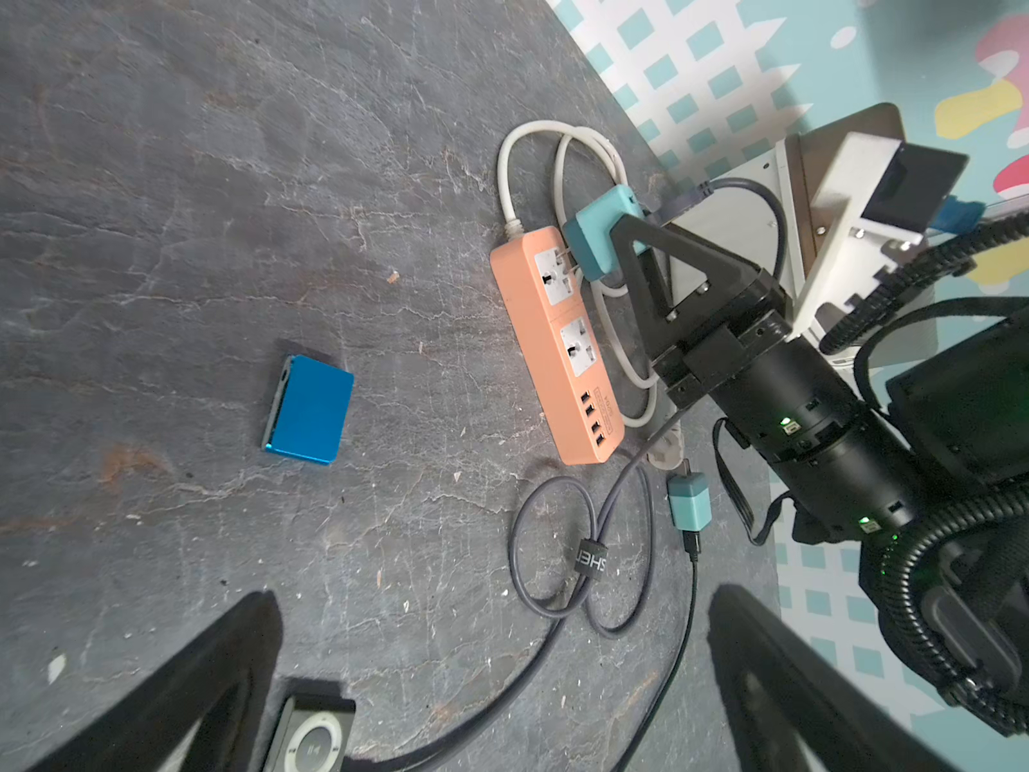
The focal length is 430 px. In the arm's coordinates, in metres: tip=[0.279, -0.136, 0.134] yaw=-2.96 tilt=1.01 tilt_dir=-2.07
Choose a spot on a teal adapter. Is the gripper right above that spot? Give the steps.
Teal adapter: at (588, 231)
Where the gripper would land: (282, 562)
Offset right in the image ≈ 0.142 m
Offset up in the image ≈ 0.173 m
Image right, in the arm's axes = (cos(yaw), sin(yaw)) = (cos(-2.96), sin(-2.96)) = (-0.984, -0.181)
Image up, in the arm's axes = (-sin(yaw), cos(yaw)) = (0.181, -0.984)
Move = offset right × image right + offset up × image up = 0.142 × (-0.984, -0.181) + 0.173 × (0.181, -0.984) = (-0.108, -0.196) m
Goal = tip + move = (0.279, -0.136) + (-0.108, -0.196) = (0.171, -0.332) m
Length of the move = √((-0.108)² + (-0.196)²) = 0.224 m
Lined up (within 0.02 m)? 0.224 ≥ 0.02, so no
